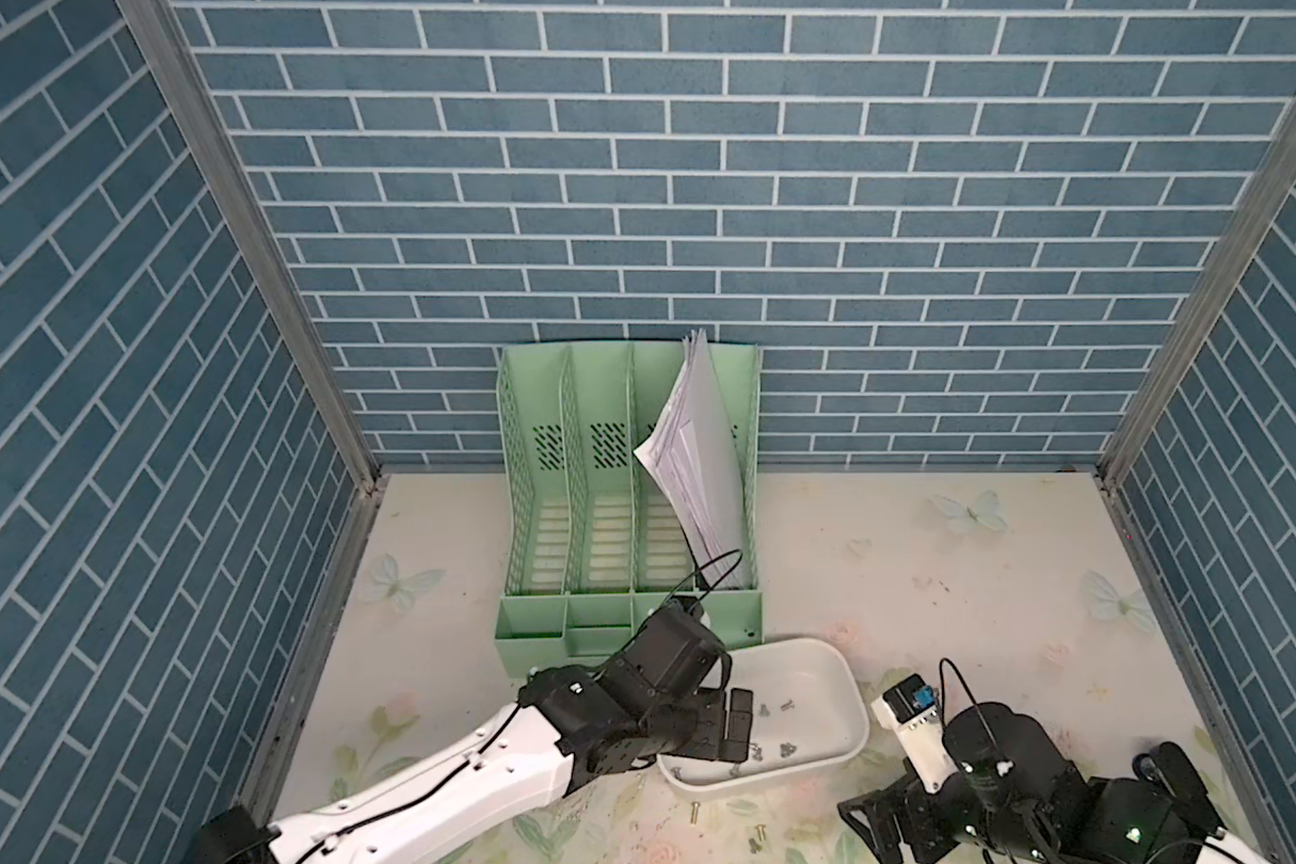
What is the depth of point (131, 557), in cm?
75.7
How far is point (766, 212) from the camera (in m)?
0.945
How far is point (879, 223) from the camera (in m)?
0.953
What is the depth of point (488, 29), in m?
0.797
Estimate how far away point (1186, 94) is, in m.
0.848
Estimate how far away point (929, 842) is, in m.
0.659
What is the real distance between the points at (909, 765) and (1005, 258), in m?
0.662
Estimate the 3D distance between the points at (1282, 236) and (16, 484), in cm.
129.8
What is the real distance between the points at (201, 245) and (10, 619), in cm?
46.2
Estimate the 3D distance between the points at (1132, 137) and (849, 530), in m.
0.586
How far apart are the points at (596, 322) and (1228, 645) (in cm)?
92.6
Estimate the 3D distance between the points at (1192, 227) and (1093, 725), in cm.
62.7
